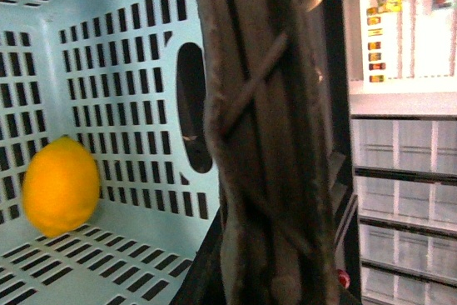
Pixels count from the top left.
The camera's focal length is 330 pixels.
Along the camera's axes, how far is it from the roundish yellow lemon at (x=62, y=181) to the basket at (x=75, y=35) in each of left/right, up/down and forward/back? (Unit: mm)
right by 13mm, up by 131mm and back by 2mm
Quick one: the roundish yellow lemon narrower than 100mm?
yep
